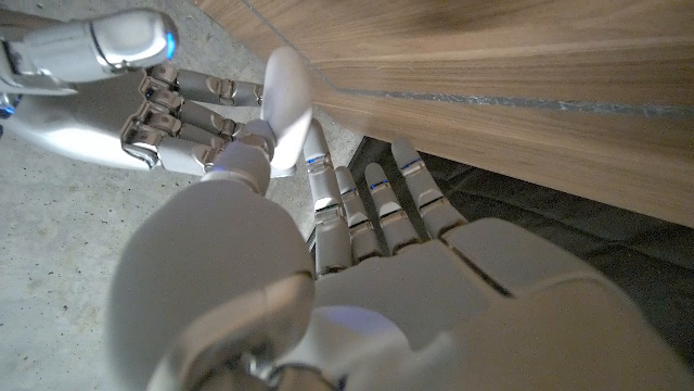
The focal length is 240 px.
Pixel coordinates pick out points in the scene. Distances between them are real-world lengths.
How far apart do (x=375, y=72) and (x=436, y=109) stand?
115mm

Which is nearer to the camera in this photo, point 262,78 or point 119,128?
point 119,128

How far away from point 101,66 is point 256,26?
441 millimetres

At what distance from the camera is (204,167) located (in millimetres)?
179

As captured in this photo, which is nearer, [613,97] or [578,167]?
[613,97]

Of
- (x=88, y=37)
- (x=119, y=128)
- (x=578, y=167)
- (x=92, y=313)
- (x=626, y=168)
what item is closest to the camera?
(x=88, y=37)

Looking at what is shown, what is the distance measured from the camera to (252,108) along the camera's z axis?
669 millimetres

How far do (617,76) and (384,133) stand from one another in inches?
19.83

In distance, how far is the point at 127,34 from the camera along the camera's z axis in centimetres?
10.6

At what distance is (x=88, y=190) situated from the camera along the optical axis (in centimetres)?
52.0

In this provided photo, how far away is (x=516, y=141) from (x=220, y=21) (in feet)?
2.070

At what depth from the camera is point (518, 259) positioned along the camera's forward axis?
63 millimetres

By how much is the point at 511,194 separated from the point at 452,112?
236 millimetres

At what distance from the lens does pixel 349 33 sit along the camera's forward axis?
0.333m

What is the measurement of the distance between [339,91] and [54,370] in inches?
36.20

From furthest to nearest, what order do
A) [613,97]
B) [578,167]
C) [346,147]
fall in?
[346,147] → [578,167] → [613,97]

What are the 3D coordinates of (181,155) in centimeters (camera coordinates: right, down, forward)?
(-11.6, -3.1, 17.5)

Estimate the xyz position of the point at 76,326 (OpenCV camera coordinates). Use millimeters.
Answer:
(-640, 275, 582)

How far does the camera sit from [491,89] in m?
0.287

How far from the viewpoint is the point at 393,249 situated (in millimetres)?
115

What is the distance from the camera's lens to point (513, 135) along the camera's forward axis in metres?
0.352

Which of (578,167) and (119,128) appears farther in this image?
(578,167)

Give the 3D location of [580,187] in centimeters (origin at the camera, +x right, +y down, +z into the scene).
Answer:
(38.4, -2.2, 38.7)
